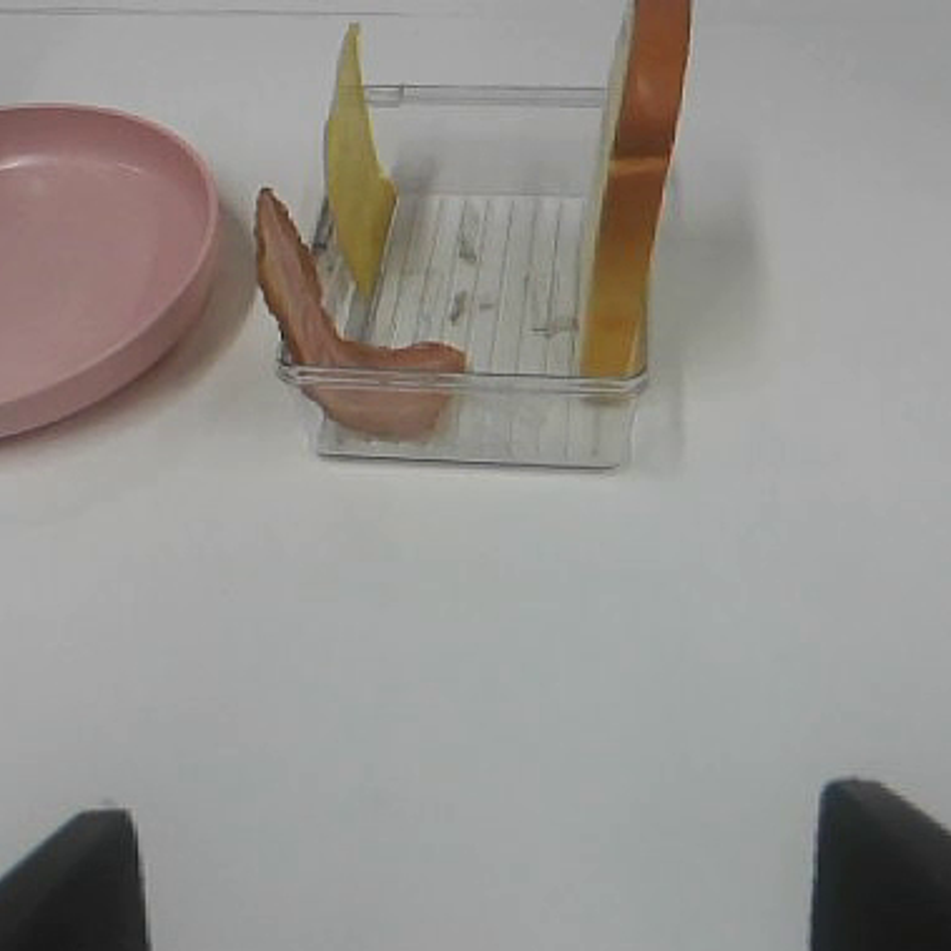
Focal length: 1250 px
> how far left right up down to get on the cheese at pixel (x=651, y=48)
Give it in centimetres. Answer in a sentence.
To line the gripper up with the cheese at pixel (x=651, y=48), it should move 7.1cm to the right and 8.0cm up.
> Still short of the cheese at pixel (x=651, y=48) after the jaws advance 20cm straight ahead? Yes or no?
yes
